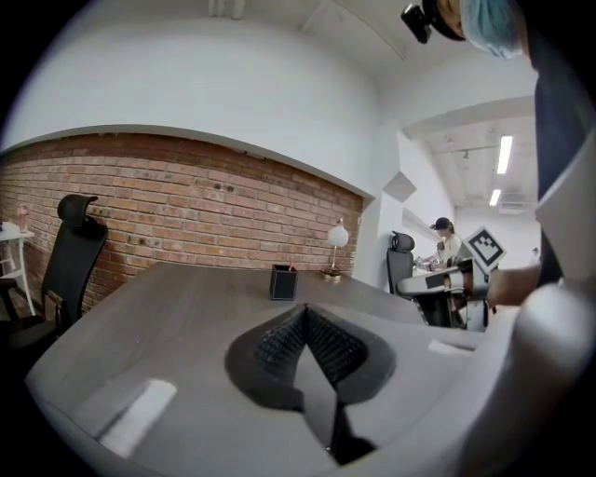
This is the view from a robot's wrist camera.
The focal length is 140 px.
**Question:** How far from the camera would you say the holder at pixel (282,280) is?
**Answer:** About 48.9 centimetres

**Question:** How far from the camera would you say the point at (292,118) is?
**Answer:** About 70.2 centimetres

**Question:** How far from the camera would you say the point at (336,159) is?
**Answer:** About 86.9 centimetres

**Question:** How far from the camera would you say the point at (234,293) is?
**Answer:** About 47.1 centimetres

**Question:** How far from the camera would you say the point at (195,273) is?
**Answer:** About 55.3 centimetres

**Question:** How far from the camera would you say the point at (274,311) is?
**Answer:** About 41.5 centimetres

